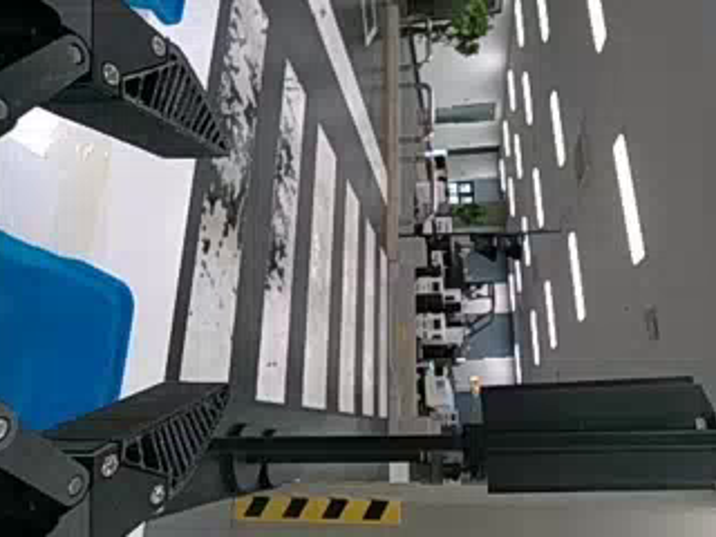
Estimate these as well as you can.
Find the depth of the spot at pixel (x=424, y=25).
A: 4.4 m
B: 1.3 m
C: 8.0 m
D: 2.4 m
C
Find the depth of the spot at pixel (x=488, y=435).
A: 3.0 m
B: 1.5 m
B
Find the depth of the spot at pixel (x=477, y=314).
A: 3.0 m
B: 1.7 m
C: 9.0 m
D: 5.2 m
C
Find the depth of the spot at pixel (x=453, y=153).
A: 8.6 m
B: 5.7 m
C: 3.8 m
A
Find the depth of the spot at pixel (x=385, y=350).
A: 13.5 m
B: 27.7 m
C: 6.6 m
C
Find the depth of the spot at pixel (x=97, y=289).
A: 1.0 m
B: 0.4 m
B
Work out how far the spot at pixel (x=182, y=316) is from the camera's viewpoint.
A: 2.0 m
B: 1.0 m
A
